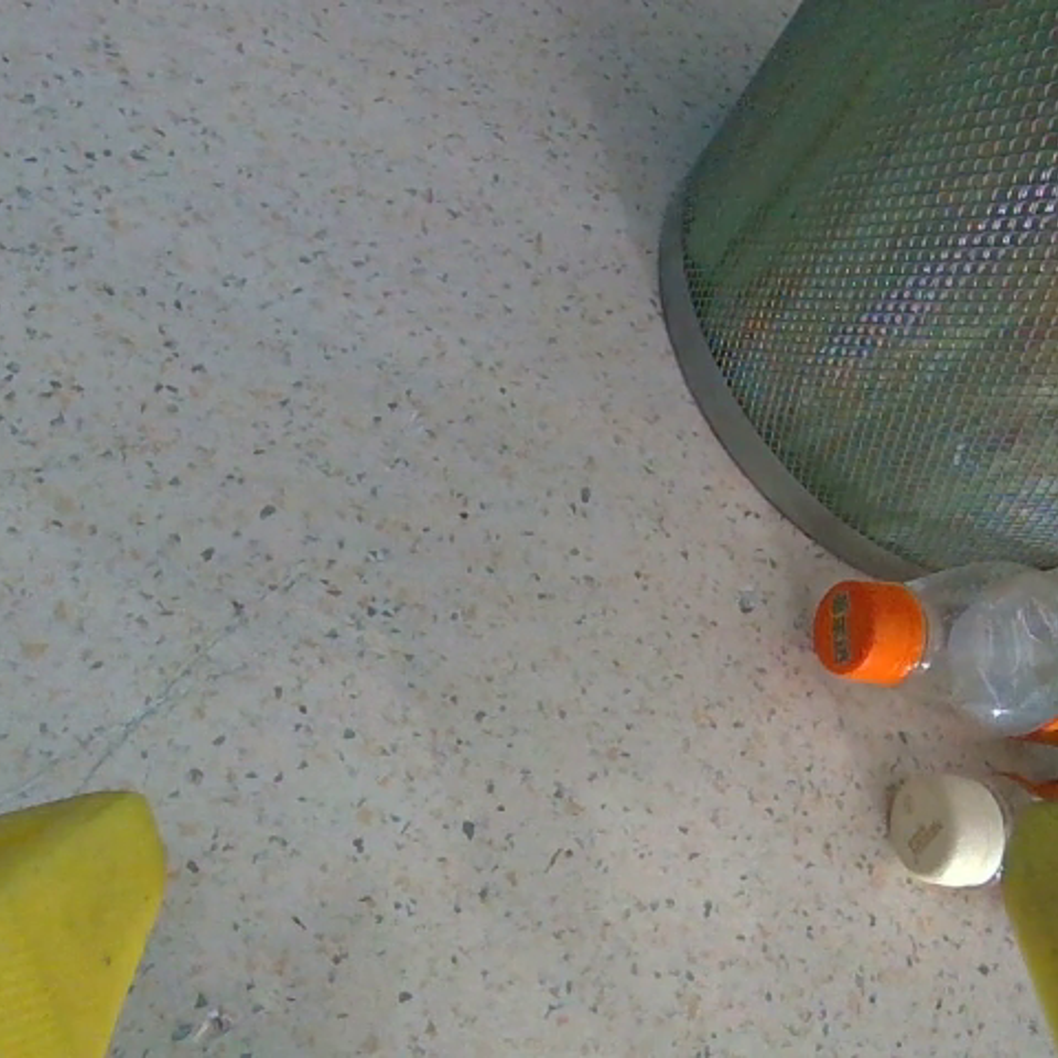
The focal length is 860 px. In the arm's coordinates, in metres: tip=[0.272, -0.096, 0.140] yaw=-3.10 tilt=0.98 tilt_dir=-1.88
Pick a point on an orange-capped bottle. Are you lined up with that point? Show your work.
Orange-capped bottle: pixel (1050, 660)
Going straight down, the gripper lands at: (329, 876)
Error right in the image ≈ 0.192 m
Error up in the image ≈ 0.062 m
Image right, in the arm's axes = (cos(yaw), sin(yaw)) = (cos(-3.10), sin(-3.10)) = (-0.999, -0.042)
Image up, in the arm's axes = (-sin(yaw), cos(yaw)) = (0.042, -0.999)
Move = error right · image right + error up · image up = 0.192 · (-0.999, -0.042) + 0.062 · (0.042, -0.999) = (-0.189, -0.070) m
Goal = tip + move = (0.272, -0.096) + (-0.189, -0.070) = (0.083, -0.166) m
Distance to move = √((-0.189)² + (-0.070)²) = 0.202 m
Lined up (within 0.02 m)? 0.202 ≥ 0.02, so no
